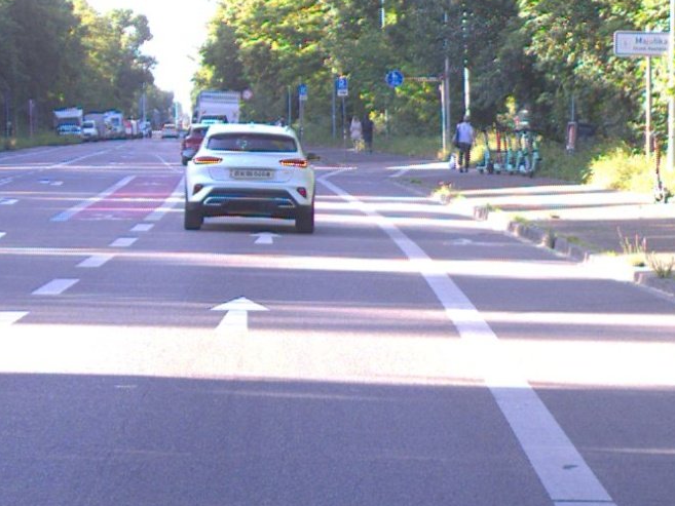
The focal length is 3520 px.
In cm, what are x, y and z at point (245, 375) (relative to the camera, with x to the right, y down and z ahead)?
(-55, 72, 2090)

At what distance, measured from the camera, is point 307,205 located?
1890 inches

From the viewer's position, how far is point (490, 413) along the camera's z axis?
18.6 m

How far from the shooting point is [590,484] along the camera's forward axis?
15103 millimetres

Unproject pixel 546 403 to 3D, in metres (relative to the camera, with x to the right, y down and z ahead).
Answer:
(1.13, 0.81, 19.08)

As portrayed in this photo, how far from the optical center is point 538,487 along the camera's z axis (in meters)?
14.9

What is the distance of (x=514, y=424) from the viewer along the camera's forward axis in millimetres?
18094

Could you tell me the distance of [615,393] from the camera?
1996 centimetres

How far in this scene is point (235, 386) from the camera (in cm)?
2000

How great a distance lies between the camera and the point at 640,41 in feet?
236

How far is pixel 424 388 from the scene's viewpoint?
20244 mm

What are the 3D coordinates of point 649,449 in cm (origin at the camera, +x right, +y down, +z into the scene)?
(149, 93, 1685)
